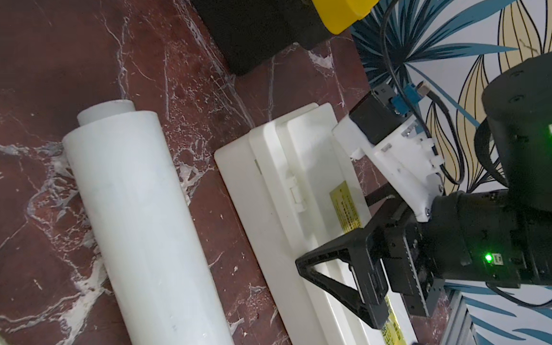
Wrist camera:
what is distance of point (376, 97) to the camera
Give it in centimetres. 23.4
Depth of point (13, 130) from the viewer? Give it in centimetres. 20.8
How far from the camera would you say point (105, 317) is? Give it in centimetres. 22.8
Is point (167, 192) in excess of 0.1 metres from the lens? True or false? True
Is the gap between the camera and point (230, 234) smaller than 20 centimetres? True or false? False
